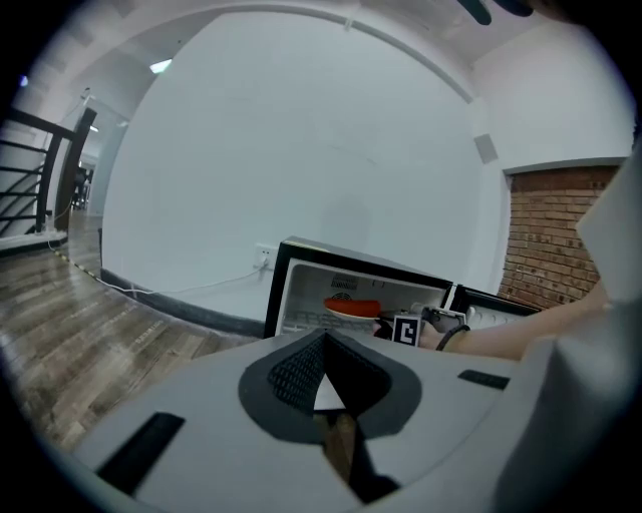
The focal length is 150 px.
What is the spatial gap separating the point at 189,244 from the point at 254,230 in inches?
11.32

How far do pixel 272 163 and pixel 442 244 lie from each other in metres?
0.943

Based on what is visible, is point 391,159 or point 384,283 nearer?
point 384,283

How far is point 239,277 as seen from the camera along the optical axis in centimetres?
55.2

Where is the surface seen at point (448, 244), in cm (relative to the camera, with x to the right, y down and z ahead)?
(74.3, -6.0, 73.2)

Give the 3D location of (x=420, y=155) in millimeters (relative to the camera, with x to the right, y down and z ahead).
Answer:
(516, -518, 621)

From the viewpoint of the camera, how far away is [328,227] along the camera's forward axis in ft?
1.929

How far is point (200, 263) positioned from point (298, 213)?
44.5 cm

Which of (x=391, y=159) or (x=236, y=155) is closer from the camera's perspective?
(x=236, y=155)

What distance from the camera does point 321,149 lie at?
1.763 feet

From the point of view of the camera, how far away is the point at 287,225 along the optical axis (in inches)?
22.00

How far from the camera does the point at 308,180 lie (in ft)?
1.798

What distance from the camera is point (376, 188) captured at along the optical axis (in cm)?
60.2

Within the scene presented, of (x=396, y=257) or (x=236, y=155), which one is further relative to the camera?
(x=396, y=257)

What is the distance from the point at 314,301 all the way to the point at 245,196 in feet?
1.492

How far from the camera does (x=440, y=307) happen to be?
309 millimetres

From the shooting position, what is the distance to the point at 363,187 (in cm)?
59.1
